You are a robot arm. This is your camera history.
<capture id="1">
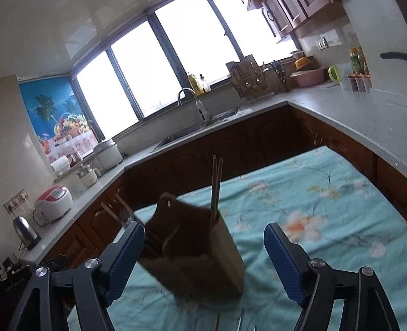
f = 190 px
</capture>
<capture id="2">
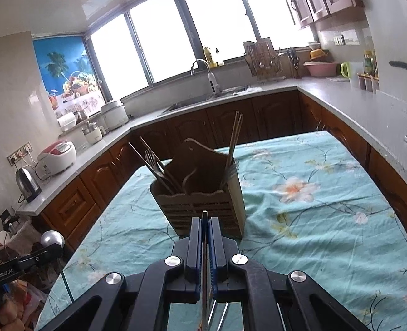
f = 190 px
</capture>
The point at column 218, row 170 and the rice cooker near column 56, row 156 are one hundred twenty-seven centimetres apart.
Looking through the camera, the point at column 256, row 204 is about forty-one centimetres away.
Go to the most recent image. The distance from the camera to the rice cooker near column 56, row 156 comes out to one hundred six centimetres.
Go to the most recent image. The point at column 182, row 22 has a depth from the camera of one hundred sixty-nine centimetres.
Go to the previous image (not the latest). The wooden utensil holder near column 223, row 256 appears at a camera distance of twenty-four centimetres.
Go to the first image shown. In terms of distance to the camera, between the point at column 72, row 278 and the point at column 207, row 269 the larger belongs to the point at column 207, row 269.
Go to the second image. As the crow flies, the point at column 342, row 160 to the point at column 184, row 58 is two hundred centimetres.
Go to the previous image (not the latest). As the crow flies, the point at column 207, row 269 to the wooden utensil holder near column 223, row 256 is three centimetres.
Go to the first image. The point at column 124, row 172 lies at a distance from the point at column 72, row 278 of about one hundred sixty-four centimetres.
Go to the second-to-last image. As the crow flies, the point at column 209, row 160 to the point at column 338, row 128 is one hundred one centimetres.
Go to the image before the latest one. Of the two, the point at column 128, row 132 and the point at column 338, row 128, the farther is the point at column 128, row 132.
